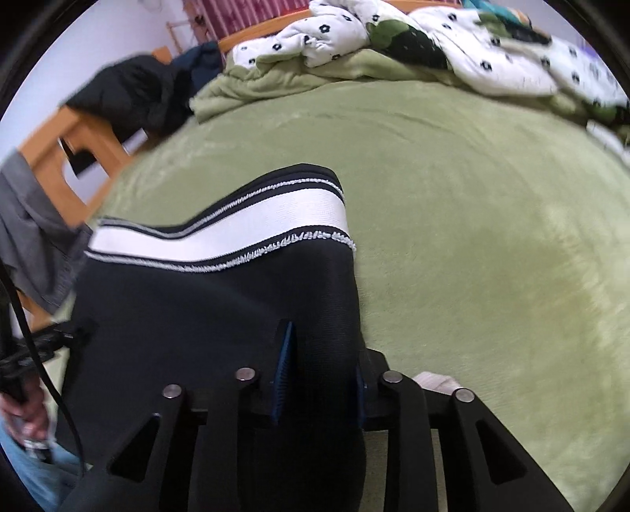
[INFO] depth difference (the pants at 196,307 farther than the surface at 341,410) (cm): 5.6
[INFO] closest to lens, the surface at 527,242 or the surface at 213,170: surface at 527,242
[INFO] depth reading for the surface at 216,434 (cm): 4.9
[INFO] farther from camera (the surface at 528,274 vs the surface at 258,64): surface at 258,64
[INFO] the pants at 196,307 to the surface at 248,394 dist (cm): 10.3
